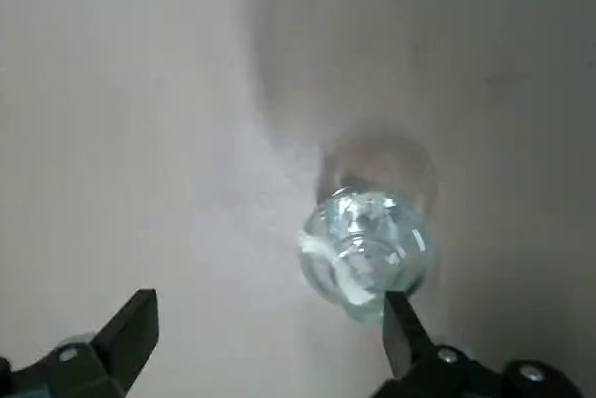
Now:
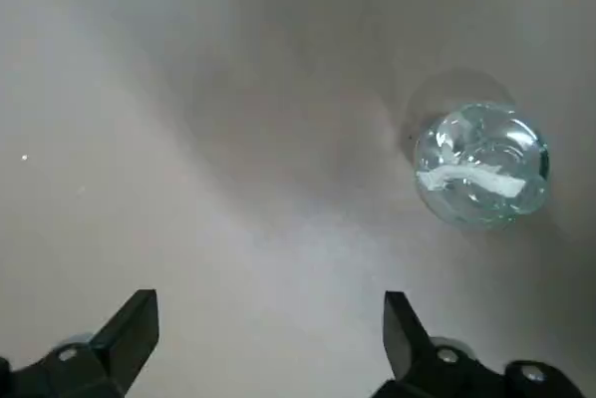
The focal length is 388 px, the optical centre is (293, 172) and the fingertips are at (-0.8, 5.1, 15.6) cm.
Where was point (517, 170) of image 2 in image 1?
[384, 279]
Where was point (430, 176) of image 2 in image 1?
[306, 240]
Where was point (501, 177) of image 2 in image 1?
[355, 282]
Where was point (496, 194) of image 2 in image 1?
[344, 294]
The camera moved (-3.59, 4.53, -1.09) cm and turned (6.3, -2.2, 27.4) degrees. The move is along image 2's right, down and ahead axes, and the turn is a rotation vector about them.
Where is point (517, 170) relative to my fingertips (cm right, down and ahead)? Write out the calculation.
Same point in image 1: (384, 279)
Lens distortion: small
Without the rotation = (384, 279) rotated by (-6.3, 2.2, -27.4) degrees = (454, 266)
Shift in y = 266 - 170 = 96 px
Pixels from centre = 266 - 172 = 94 px
Depth = (focal length * move down - pixels from centre * move ahead) / shift = (388 * 4.53 - 94 * (-1.09)) / 96 = (1757.64 - (-102.46)) / 96 = 1860.1 / 96 = 19.4 cm
Right of the camera = (x - centre x) * depth / focal length = (517 - 293) * 19.4 / 388 = 11.2 cm
Down from the camera = (y - centre y) * depth / focal length = (170 - 172) * 19.4 / 388 = -0.1 cm
From the fingertips = (right, down, depth) - fingertips = (11.2, -0.1, 19.4) - (-0.8, 5.1, 15.6) = (12.0, -5.2, 3.8) cm
Between the fingers? no
